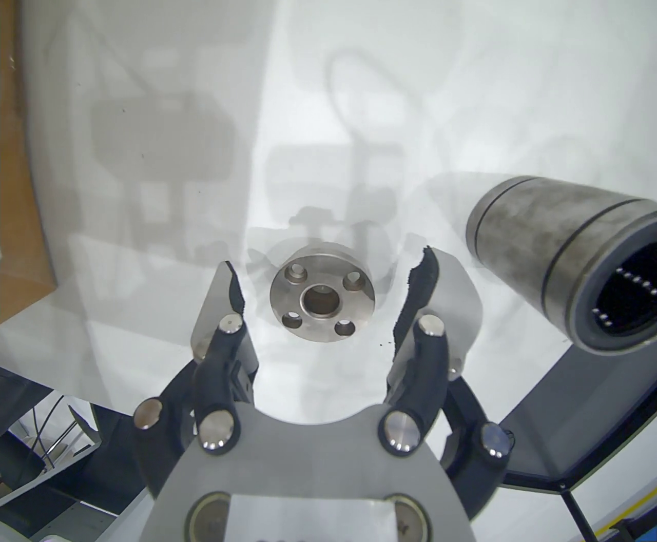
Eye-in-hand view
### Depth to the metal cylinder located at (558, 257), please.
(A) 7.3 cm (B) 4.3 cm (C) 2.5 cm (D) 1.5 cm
A

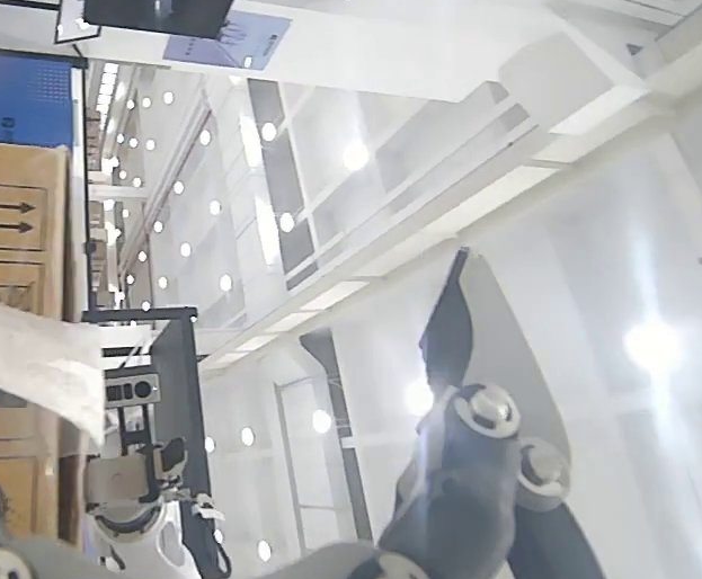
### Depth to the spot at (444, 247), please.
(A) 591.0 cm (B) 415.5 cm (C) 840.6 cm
A

